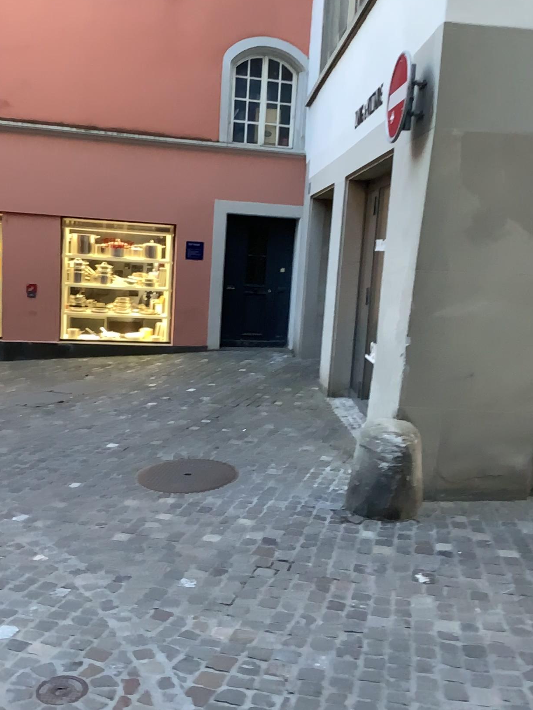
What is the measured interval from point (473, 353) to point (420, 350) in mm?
330

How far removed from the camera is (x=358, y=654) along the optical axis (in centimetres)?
272

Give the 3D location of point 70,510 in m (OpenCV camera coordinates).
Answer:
(-1.17, 0.93, 4.19)

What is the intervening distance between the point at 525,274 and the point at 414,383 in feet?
3.13

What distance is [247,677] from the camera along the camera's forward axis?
8.40 ft

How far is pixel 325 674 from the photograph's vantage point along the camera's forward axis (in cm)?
259

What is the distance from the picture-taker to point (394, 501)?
4184mm

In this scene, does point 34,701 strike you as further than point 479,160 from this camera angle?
No

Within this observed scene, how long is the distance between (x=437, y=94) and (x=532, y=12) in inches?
28.0

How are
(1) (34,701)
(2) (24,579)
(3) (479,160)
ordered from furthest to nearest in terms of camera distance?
(3) (479,160)
(2) (24,579)
(1) (34,701)

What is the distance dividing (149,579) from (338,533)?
3.76 feet

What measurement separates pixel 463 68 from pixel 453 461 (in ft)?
7.88

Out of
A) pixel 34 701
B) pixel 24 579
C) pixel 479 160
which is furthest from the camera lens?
pixel 479 160

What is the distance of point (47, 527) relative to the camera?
392cm

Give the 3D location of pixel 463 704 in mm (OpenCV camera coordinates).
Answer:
(668, 1185, 2430)

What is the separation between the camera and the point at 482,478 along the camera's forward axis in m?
4.49

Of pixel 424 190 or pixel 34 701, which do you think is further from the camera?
pixel 424 190

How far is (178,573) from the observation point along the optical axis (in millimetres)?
3412

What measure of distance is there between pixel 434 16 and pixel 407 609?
11.1 feet

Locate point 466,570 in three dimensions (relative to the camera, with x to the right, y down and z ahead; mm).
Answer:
(993, 1066, 3533)

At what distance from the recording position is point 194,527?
3998 millimetres

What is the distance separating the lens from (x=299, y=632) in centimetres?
289
